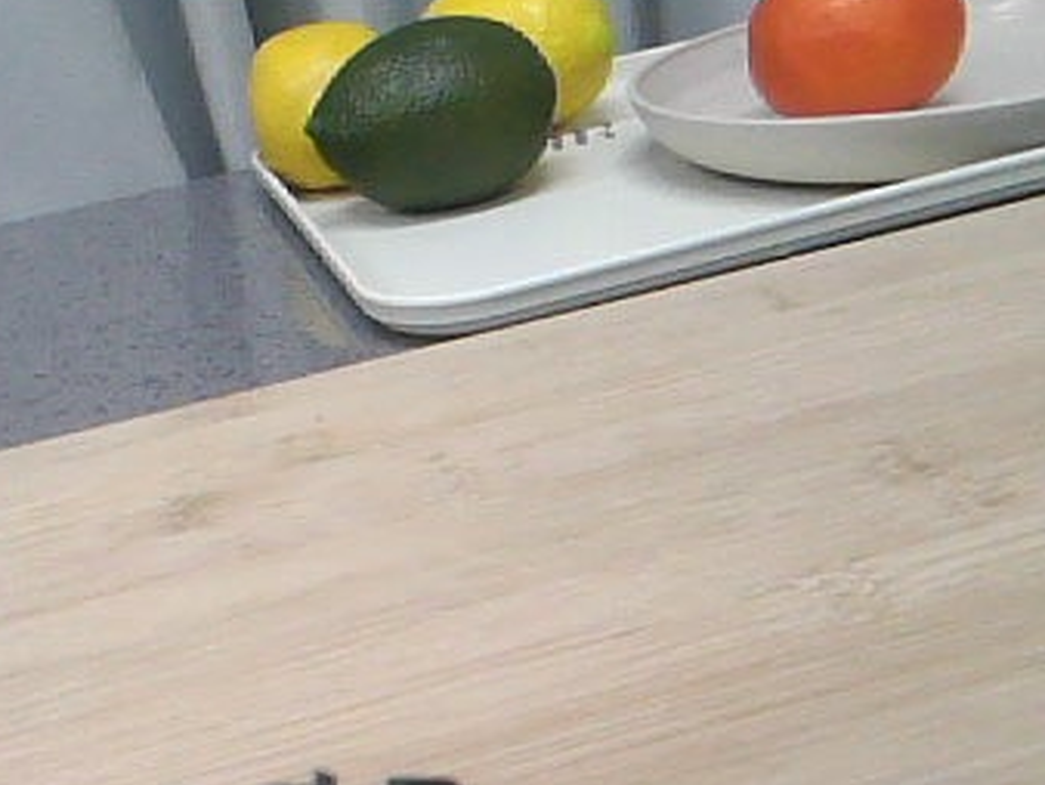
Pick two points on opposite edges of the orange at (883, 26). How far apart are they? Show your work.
Actual size ≈ 7.0 cm
Edge pixels: (751, 34), (967, 22)
Size in the image = √((967 - 751)² + (34 - 22)²) = 216 px
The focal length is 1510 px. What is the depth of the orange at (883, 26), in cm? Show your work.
Depth = focal length × actual size / size in the image = 1510 × 7.0 / 216 = 48.9 cm
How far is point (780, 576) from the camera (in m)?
0.255
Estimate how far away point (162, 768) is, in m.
0.235
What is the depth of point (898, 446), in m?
0.290
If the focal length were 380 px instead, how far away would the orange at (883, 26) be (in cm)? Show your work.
Depth = focal length × actual size / size in the image = 380 × 7.0 / 216 = 12.3 cm
